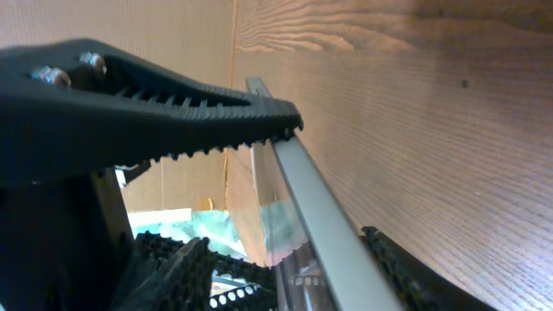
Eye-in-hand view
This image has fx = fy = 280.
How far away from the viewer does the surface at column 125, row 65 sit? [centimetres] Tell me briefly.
About 8.8 cm from the camera.
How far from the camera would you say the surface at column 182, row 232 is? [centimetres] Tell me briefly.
I'd estimate 86.4 cm.
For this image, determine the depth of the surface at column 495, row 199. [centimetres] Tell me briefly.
It's about 15.5 cm away.
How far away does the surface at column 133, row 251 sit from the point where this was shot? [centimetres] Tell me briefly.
The depth is 13.6 cm.
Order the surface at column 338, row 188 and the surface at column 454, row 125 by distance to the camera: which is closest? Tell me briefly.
Going with the surface at column 454, row 125.
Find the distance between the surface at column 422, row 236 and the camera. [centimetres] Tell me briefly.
20.1 cm, roughly.
